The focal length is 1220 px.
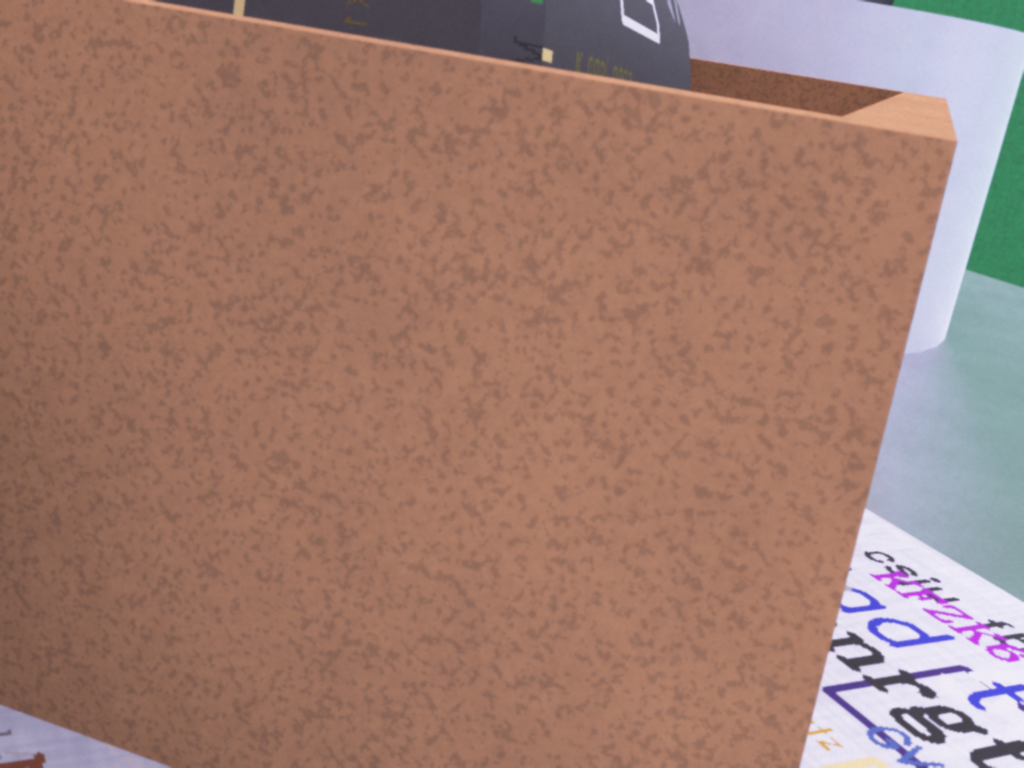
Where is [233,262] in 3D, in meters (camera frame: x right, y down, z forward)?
(-0.025, -0.011, 0.110)

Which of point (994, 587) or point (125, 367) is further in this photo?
point (994, 587)

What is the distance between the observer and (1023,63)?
14.27 inches

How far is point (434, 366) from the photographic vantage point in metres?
0.106

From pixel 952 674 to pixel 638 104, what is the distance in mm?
112

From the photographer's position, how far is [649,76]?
0.204 meters

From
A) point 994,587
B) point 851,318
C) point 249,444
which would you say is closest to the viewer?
point 851,318

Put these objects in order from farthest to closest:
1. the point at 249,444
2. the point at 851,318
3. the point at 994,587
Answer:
the point at 994,587 > the point at 249,444 > the point at 851,318

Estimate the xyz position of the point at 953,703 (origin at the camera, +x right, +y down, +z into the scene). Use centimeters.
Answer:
(5.9, 4.3, 16.4)

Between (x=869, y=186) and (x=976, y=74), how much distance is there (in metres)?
0.274

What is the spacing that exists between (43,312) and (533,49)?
65mm

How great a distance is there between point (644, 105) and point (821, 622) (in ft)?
0.145

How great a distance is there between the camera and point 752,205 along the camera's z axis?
9.4cm

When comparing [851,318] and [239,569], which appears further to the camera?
[239,569]

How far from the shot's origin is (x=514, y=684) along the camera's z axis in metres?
0.110

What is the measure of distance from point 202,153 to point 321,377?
22 millimetres

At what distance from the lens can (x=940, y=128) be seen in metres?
0.106

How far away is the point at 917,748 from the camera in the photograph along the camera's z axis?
151 mm

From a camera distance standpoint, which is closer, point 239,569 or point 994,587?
point 239,569

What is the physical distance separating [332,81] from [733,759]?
0.221ft

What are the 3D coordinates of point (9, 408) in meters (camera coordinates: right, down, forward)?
(-0.050, 0.002, 0.122)

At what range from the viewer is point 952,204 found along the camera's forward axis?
351mm

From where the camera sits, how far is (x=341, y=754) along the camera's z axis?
11.9 cm
